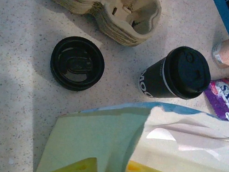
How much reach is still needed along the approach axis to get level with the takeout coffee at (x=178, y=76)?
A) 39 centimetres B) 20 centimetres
B
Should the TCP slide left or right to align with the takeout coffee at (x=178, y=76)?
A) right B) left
A
